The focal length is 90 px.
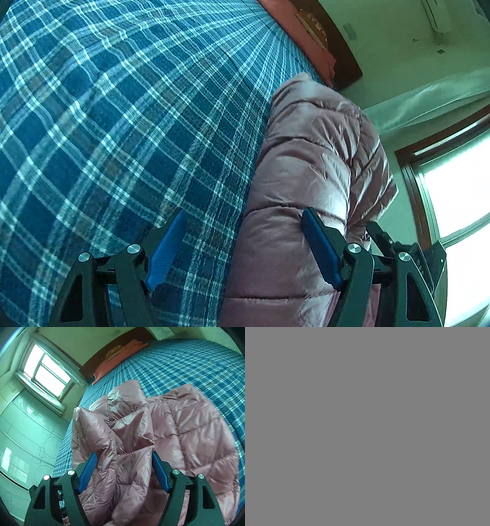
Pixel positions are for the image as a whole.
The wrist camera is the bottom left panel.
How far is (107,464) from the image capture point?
0.123 metres

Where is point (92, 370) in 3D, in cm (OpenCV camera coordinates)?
(-60.1, -112.4, 145.2)

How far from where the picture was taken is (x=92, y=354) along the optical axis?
4.206 ft

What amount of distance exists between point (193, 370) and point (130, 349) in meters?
1.117

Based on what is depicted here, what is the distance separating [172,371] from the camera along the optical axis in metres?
0.280

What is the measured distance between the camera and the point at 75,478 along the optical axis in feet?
0.217

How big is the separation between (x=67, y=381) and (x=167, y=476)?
251.6cm

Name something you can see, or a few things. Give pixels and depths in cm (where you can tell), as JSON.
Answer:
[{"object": "pink quilted jacket", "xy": [176, 437], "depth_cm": 15.0}, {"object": "pale wardrobe", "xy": [27, 437]}, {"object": "patterned cushion", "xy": [114, 351], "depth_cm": 98.5}, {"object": "orange-red pillow", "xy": [119, 357], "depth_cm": 98.1}, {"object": "bright window", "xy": [46, 371]}, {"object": "blue plaid bedspread", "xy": [183, 365], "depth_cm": 25.5}]

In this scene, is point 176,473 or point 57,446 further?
point 57,446

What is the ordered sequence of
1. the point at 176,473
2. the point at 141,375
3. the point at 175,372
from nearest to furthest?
1. the point at 176,473
2. the point at 175,372
3. the point at 141,375

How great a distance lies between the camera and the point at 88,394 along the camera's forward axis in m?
1.085

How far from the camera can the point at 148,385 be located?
323 mm

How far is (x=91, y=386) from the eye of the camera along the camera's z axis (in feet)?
4.339

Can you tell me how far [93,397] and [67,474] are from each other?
79.7 cm

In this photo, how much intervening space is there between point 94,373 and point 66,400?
1076mm

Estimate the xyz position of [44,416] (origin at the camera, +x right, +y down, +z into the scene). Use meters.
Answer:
(-2.113, -0.347, 1.778)

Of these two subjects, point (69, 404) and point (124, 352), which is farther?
point (69, 404)

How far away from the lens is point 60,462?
511 mm
